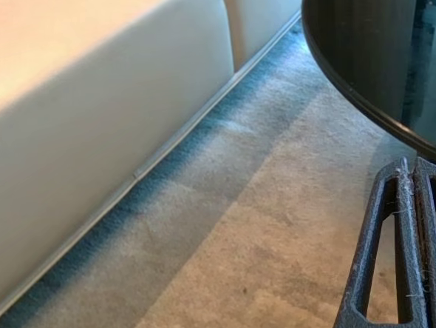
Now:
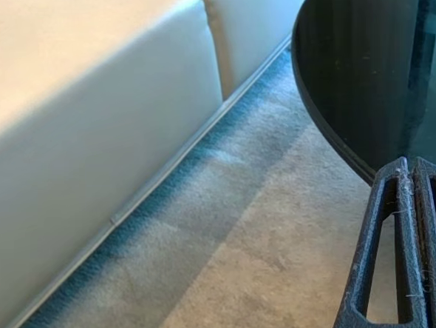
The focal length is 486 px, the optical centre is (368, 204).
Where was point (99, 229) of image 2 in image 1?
[124, 180]
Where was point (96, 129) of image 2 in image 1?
[124, 85]
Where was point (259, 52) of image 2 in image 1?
[268, 28]
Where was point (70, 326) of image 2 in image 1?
[96, 272]
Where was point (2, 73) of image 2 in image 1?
[44, 30]
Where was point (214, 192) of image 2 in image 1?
[226, 157]
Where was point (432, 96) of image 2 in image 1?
[428, 51]
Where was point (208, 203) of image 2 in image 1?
[220, 168]
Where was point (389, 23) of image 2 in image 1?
out of view
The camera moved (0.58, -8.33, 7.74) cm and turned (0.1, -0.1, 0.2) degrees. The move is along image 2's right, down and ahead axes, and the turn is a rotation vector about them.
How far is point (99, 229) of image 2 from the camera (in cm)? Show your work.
Same point in image 1: (124, 180)
Lens distortion: small
With the camera's turn undone = (124, 180) rotated by (-0.1, 0.1, -0.2) degrees = (125, 182)
Shift in y = 182 - 229 = -47 px
Pixels from centre = 182 - 204 = -22 px
Depth = (focal length * move down - pixels from centre * move ahead) / shift = (486 * (-8.33) - (-22) * 7.74) / (-47) = (-4048.38 - (-170.28)) / (-47) = -3878.1 / (-47) = 82.5 cm
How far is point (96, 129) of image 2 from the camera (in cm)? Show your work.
Same point in image 1: (124, 85)
Lens distortion: small
With the camera's turn undone = (124, 85) rotated by (-0.1, 0.1, -0.2) degrees = (125, 87)
Shift in y = 87 - 129 = -42 px
Pixels from centre = 87 - 204 = -117 px
Depth = (focal length * move down - pixels from centre * move ahead) / shift = (486 * (-8.33) - (-117) * 7.74) / (-42) = (-4048.38 - (-905.58)) / (-42) = -3142.8 / (-42) = 74.8 cm
